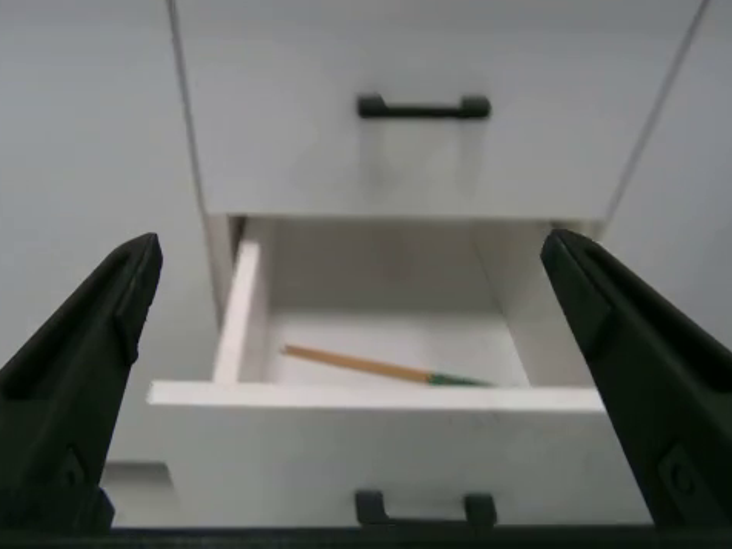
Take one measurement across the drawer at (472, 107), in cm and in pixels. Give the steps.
Physical size ≈ 36.9 cm
Endpoints: (192, 107), (651, 107)
Size in pixels = 651 − 192 = 459 px
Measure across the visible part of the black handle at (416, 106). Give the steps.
Physical size ≈ 10.3 cm
Endpoints: (357, 106), (491, 106)
Size in pixels = 491 − 357 = 134 px
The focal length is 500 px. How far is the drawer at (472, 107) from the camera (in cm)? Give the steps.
Distance = focal length × physical size / size in pixels = 500 × 36.9 / 459 = 40.2 cm
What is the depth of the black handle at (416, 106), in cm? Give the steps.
Distance = focal length × physical size / size in pixels = 500 × 10.3 / 134 = 38.4 cm
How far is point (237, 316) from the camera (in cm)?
41.8
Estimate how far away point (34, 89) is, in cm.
38.9
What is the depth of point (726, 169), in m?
0.437
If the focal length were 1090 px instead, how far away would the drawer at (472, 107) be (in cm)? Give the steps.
Distance = focal length × physical size / size in pixels = 1090 × 36.9 / 459 = 87.6 cm
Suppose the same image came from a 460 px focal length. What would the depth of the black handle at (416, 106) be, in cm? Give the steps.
Distance = focal length × physical size / size in pixels = 460 × 10.3 / 134 = 35.4 cm
